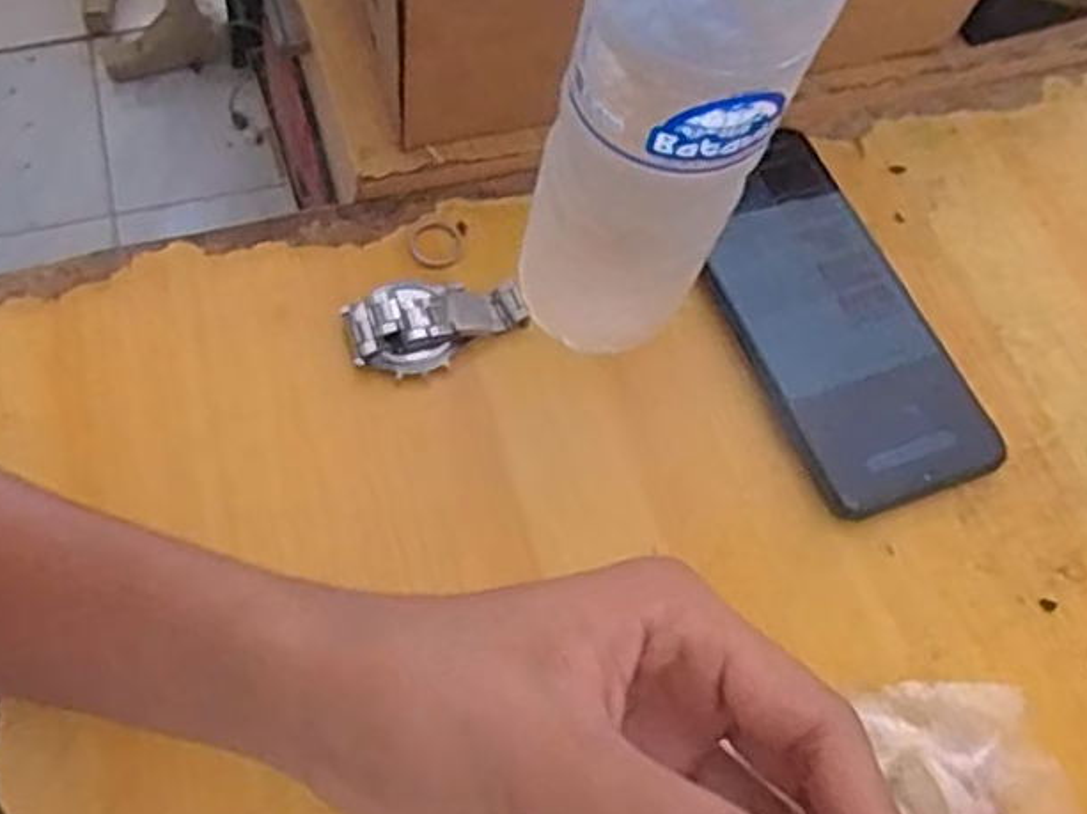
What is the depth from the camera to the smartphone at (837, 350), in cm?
41.5
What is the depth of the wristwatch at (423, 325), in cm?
40.4
